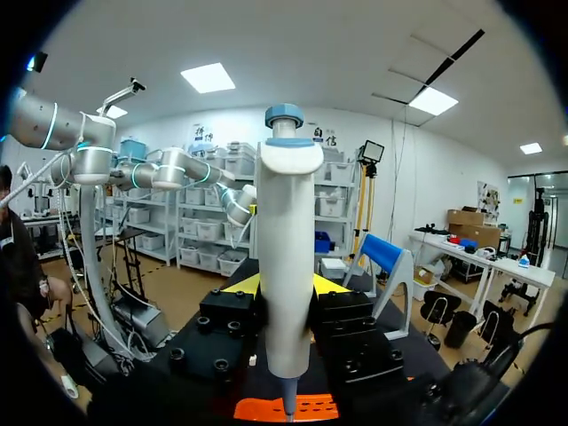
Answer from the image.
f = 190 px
Prompt: For this image, determine the depth of the spot at (182, 254).
Response: ~2.31 m

Prompt: Does the spot at (443, 144) lie beyond 1 m of the camera?
Response: yep

Prompt: So how far away from us is the spot at (177, 85) in this picture?
Response: ~1.92 m

Prompt: distance from camera to the spot at (347, 253)?
Response: ~2.17 m

